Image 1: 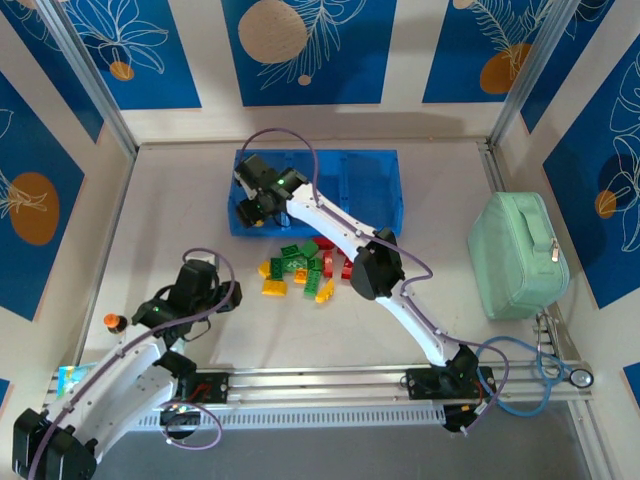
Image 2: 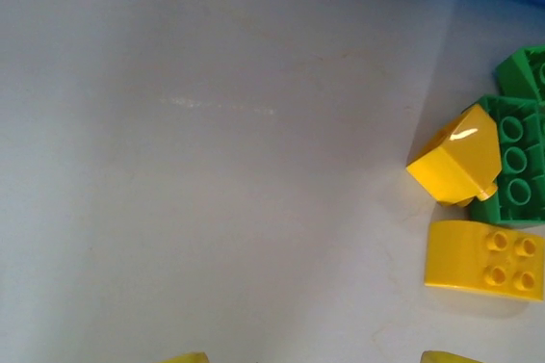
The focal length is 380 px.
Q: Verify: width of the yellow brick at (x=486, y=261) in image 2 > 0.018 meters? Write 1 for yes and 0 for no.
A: 1
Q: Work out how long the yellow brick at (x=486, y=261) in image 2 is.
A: Approximately 0.057 meters.
